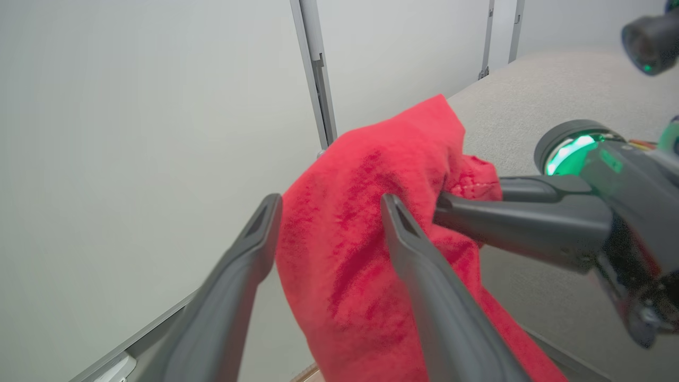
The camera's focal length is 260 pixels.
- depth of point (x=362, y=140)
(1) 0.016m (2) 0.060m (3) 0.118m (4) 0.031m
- 3
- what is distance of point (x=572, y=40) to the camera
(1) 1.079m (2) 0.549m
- 1
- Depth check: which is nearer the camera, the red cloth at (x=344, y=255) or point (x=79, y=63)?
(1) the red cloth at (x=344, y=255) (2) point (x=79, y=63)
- 1
